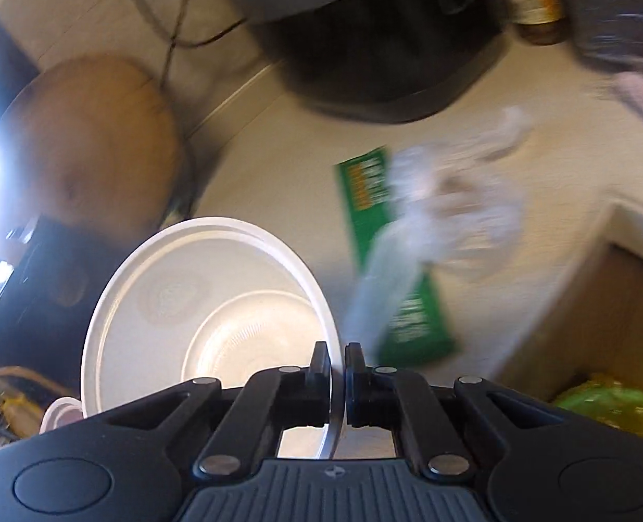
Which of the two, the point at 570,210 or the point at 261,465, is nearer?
the point at 261,465

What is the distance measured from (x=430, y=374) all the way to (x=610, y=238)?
0.187 metres

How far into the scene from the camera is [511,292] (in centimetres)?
25.0

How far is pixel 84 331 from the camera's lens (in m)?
0.380

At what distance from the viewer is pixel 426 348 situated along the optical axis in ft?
0.837

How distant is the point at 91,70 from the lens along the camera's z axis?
0.430 meters

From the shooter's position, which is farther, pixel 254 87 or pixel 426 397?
pixel 254 87

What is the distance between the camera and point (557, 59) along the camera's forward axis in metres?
0.361

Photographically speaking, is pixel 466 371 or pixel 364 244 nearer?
pixel 466 371

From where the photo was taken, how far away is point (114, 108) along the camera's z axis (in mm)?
457

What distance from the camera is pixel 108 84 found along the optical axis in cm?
44.2

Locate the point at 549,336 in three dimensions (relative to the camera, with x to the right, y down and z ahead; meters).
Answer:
(0.164, 0.055, 0.243)

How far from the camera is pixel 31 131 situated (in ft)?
1.446

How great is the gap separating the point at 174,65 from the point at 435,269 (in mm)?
549

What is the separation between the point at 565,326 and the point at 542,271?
5.3 cm

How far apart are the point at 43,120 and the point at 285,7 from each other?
387 mm

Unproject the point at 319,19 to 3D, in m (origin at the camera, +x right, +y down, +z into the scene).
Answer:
(-0.004, -0.245, 0.342)

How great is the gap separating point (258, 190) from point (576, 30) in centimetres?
43.8

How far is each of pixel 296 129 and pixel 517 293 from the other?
0.416m

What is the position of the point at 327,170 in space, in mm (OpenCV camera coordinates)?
(6, -106, 450)

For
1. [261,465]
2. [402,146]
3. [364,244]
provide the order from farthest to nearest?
[402,146] > [364,244] > [261,465]

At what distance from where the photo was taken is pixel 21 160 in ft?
1.482

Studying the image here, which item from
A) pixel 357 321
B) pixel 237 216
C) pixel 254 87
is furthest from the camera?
pixel 254 87
